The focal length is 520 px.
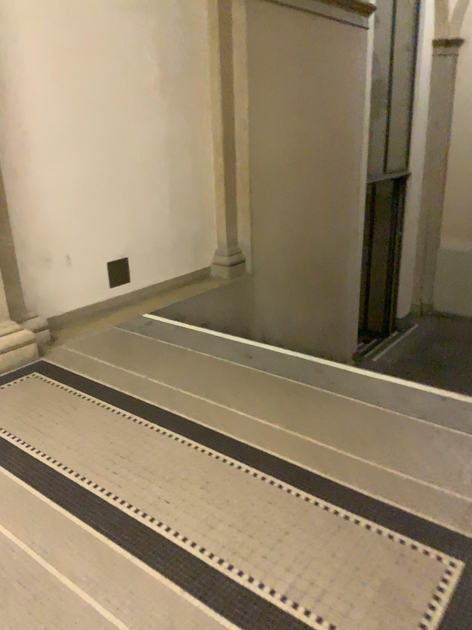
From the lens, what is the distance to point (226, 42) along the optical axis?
14.5 ft

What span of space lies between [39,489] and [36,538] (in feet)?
0.91

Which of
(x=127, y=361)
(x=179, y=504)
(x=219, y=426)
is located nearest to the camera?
(x=179, y=504)

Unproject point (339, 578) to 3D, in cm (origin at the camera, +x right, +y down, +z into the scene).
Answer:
(32, 82, 158)

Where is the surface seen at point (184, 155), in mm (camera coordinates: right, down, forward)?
(-434, -1310, 4449)

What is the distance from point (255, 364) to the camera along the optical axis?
10.0ft

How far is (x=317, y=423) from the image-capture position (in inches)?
95.4

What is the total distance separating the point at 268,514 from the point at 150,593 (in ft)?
1.62

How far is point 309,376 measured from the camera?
114 inches

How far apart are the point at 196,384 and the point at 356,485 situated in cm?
112

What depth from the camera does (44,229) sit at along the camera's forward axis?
350 centimetres

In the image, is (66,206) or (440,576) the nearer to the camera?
(440,576)

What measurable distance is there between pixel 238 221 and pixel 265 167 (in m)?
0.58

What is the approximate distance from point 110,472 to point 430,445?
1.35 meters

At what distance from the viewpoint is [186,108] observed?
4.37 metres

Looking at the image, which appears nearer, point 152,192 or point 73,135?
point 73,135

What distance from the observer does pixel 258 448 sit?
2244 millimetres

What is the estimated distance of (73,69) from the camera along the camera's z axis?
137 inches

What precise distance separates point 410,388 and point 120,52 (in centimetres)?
304

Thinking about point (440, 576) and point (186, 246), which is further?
point (186, 246)

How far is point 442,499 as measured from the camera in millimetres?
1900

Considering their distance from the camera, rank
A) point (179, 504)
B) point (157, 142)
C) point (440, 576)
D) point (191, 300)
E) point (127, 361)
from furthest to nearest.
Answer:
point (191, 300) > point (157, 142) > point (127, 361) > point (179, 504) > point (440, 576)

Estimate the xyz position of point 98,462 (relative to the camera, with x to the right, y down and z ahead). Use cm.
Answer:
(-57, 65, 218)
